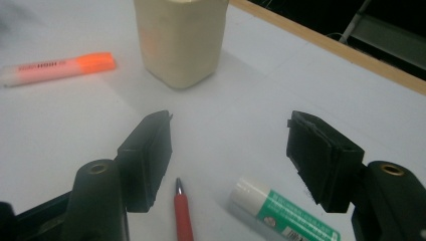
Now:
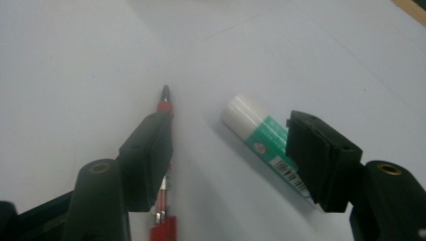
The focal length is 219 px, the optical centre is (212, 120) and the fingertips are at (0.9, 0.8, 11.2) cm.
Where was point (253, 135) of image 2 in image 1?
[261, 210]
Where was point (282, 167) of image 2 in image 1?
[294, 236]
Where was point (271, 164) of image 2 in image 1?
[284, 234]
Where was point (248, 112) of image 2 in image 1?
[254, 191]
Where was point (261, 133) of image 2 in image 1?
[268, 207]
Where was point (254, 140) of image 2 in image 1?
[264, 214]
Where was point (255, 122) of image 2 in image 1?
[261, 198]
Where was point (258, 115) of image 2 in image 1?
[263, 192]
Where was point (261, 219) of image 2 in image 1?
out of view
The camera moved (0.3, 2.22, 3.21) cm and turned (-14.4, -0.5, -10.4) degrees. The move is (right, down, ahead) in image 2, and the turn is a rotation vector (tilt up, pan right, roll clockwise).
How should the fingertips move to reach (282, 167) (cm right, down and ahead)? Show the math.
In image 1: (294, 236)
Lens distortion: small, but there's too little parallax to triangulate reliably
Depth by eye ≈ 14.5 cm
Right of the camera = (x − centre x) × depth ÷ focal length = (282 − 212) × 14.5 ÷ 219 = 4.6 cm
Down from the camera = (y − centre y) × depth ÷ focal length = (167 − 120) × 14.5 ÷ 219 = 3.1 cm
Offset = (right, down, depth) − fingertips = (4.6, 3.1, 14.5) − (0.9, 0.8, 11.2) = (3.7, 2.3, 3.3) cm
If I closed now, would that point be between the fingertips? no
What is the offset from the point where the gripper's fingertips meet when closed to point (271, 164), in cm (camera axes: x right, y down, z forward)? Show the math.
In image 1: (284, 234)
Lens distortion: small, but there's too little parallax to triangulate reliably
Depth by eye ≈ 15.1 cm
Right of the camera = (x − centre x) × depth ÷ focal length = (271 − 212) × 15.1 ÷ 219 = 4.1 cm
Down from the camera = (y − centre y) × depth ÷ focal length = (164 − 120) × 15.1 ÷ 219 = 3.0 cm
Offset = (right, down, depth) − fingertips = (4.1, 3.0, 15.1) − (0.9, 0.8, 11.2) = (3.2, 2.2, 3.9) cm
If I closed now, would that point be between the fingertips? no
